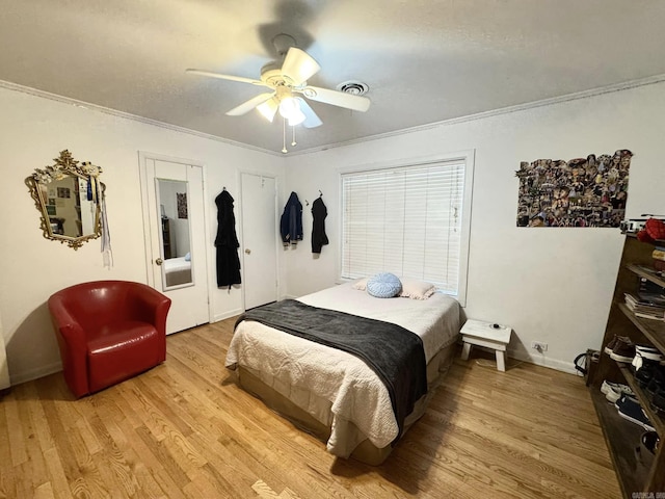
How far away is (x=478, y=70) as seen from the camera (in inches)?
76.7

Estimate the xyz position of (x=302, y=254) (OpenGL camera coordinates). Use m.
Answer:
(-0.49, -0.08, -4.41)

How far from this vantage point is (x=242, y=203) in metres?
3.93

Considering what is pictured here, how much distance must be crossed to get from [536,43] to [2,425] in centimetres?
432

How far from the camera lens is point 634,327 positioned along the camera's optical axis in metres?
2.06

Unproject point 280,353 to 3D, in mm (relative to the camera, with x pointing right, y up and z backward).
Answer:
(-375, -747, -1913)

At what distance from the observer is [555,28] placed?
1.51 meters

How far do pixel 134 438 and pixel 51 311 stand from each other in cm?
132

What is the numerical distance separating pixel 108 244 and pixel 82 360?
123 cm

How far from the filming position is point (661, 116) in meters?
2.05

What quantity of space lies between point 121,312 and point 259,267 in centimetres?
186

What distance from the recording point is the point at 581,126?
7.63 ft

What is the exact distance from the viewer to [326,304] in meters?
2.69

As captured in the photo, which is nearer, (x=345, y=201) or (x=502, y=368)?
(x=502, y=368)

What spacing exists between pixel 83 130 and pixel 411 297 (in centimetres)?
366

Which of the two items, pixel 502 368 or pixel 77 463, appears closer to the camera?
pixel 77 463

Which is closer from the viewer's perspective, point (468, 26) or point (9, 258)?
point (468, 26)

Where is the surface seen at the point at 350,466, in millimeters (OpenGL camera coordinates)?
(108, -1289, -1592)

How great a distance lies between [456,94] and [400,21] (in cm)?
109

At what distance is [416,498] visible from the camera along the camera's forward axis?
1.39 metres

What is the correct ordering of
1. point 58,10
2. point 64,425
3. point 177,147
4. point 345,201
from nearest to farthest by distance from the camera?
point 58,10
point 64,425
point 177,147
point 345,201

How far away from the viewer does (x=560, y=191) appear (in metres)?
2.44

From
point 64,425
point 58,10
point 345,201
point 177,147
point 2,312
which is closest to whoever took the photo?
point 58,10
